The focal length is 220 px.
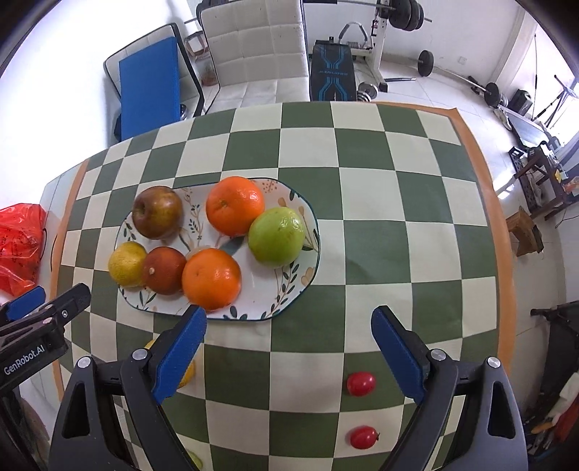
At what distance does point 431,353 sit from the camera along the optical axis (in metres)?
0.067

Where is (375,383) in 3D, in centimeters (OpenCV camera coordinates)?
(8.7, 13.8, 18.1)

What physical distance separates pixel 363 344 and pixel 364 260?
0.300 ft

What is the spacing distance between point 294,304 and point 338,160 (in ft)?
0.612

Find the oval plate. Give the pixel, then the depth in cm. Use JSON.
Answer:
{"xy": [286, 301], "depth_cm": 20.6}

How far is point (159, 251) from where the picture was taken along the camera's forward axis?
199mm

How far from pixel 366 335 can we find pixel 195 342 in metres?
0.179

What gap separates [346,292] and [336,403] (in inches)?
4.95

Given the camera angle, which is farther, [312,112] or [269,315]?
[312,112]

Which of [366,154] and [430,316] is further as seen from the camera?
[366,154]

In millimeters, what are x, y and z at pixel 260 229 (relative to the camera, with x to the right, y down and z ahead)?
(-25, -14, 199)

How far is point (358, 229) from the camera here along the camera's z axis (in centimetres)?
24.4

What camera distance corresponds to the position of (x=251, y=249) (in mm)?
207

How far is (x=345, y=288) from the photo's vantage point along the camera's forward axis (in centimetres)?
22.9

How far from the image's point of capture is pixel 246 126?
302 mm

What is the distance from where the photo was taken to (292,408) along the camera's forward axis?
197 millimetres

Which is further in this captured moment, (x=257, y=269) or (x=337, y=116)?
(x=337, y=116)

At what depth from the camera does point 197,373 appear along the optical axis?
8.48 inches
